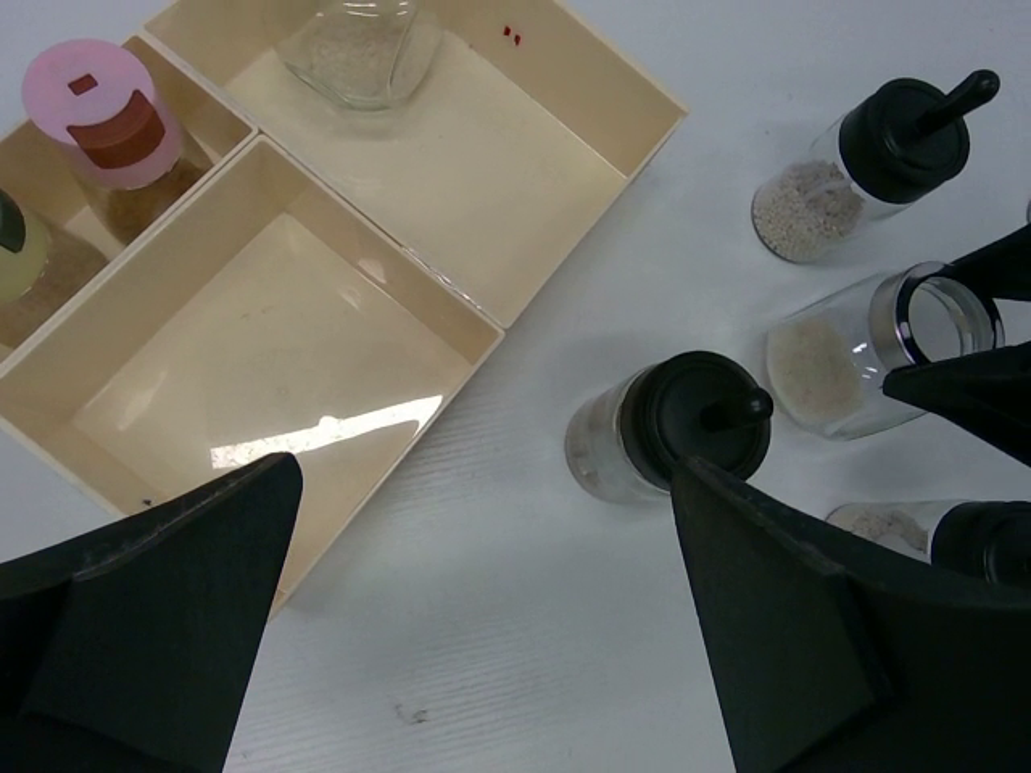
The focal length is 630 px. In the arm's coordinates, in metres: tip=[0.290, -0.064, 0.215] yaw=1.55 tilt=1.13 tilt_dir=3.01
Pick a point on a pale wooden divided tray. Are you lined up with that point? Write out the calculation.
Pale wooden divided tray: pixel (266, 326)
Where the gripper would land if it went straight down: (419, 514)
Gap right in the image ≈ -0.086 m
Gap up in the image ≈ 0.099 m
Image right, in the arm's axes = (cos(yaw), sin(yaw)) = (cos(1.55), sin(1.55)) = (0.021, 1.000)
Image up, in the arm's axes = (-sin(yaw), cos(yaw)) = (-1.000, 0.021)
Move = gap right * image right + gap up * image up = -0.086 * (0.021, 1.000) + 0.099 * (-1.000, 0.021) = (-0.101, -0.084) m
Goal = tip + move = (0.290, -0.064) + (-0.101, -0.084) = (0.189, -0.148) m
Distance to move = sqrt((-0.101)^2 + (-0.084)^2) = 0.131 m
Lined up (within 0.02 m)? 0.131 >= 0.02, so no
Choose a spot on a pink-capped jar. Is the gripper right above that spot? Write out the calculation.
Pink-capped jar: pixel (91, 97)
Where the gripper would land if it went straight down: (419, 514)
Gap right in the image ≈ -0.139 m
Gap up in the image ≈ 0.149 m
Image right, in the arm's axes = (cos(yaw), sin(yaw)) = (cos(1.55), sin(1.55)) = (0.021, 1.000)
Image up, in the arm's axes = (-sin(yaw), cos(yaw)) = (-1.000, 0.021)
Move = gap right * image right + gap up * image up = -0.139 * (0.021, 1.000) + 0.149 * (-1.000, 0.021) = (-0.152, -0.136) m
Goal = tip + move = (0.290, -0.064) + (-0.152, -0.136) = (0.138, -0.200) m
Distance to move = sqrt((-0.152)^2 + (-0.136)^2) = 0.204 m
Lined up (within 0.02 m)? 0.204 >= 0.02, so no
